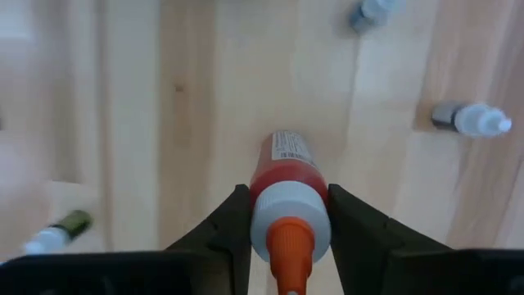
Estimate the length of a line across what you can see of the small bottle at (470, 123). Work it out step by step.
Actual size: about 1.8 cm
Edge pixels: (470, 136), (472, 104)
Size in the image = sqrt((472 - 470)^2 + (136 - 104)^2) = 32 px
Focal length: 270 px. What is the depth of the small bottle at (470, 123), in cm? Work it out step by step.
Distance from the camera = focal length * actual size / size in the image = 270 * 1.8 / 32 = 15.2 cm
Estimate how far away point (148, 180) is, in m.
0.199
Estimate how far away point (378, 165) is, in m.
0.187
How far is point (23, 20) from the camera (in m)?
0.178
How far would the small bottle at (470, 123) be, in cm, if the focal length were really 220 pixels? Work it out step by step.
Distance from the camera = focal length * actual size / size in the image = 220 * 1.8 / 32 = 12.4 cm
